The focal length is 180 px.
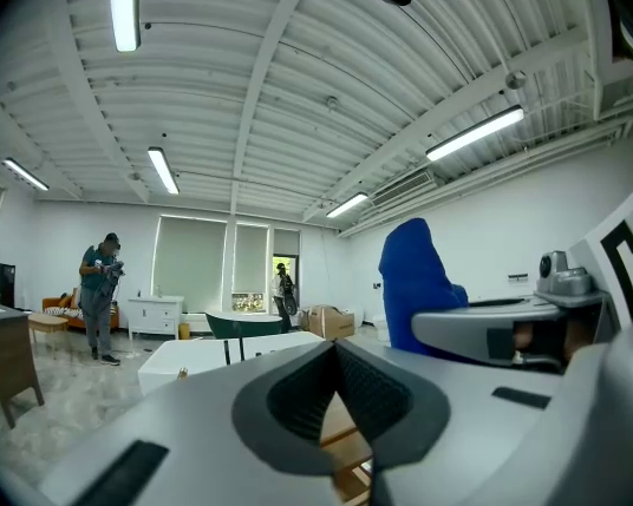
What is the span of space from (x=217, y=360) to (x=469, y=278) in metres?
3.565

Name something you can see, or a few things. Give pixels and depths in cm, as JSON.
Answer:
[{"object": "cloth", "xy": [416, 286], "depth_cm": 12.5}]

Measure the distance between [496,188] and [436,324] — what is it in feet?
11.819

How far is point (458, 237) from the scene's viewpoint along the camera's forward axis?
261.2 centimetres

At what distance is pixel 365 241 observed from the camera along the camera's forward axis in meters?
4.727

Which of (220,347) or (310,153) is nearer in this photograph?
(220,347)

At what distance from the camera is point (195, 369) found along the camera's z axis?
2.993 feet

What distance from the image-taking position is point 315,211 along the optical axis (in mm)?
3950

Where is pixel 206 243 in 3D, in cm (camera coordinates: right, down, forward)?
(-252.4, -21.4, 380.5)

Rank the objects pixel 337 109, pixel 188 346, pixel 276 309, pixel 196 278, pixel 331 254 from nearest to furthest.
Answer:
1. pixel 188 346
2. pixel 337 109
3. pixel 196 278
4. pixel 276 309
5. pixel 331 254

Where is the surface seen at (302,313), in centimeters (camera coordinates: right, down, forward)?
(-33.5, 143.3, 415.0)

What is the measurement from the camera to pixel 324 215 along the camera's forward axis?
15.175ft

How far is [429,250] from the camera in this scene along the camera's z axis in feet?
0.424

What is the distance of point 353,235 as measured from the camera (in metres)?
5.133

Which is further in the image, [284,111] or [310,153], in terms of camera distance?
[310,153]

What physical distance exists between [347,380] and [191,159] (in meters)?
3.294

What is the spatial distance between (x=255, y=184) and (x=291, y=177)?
0.620m

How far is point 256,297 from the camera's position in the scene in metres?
4.219
